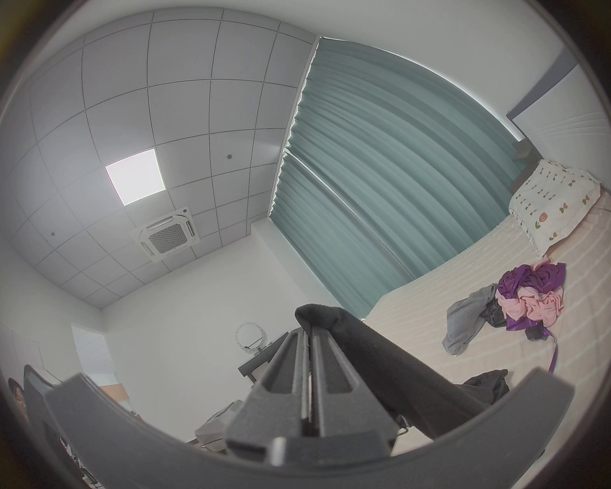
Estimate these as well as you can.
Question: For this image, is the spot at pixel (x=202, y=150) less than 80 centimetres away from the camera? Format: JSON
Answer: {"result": false}

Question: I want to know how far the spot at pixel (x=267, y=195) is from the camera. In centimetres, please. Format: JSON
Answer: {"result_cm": 310.5}

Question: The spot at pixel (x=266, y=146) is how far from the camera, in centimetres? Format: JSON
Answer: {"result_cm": 216.5}

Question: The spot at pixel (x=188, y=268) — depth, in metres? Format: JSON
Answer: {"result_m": 2.906}

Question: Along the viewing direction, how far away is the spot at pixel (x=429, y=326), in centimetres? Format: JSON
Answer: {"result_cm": 67.9}

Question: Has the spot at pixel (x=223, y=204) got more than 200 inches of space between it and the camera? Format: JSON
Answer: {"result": false}

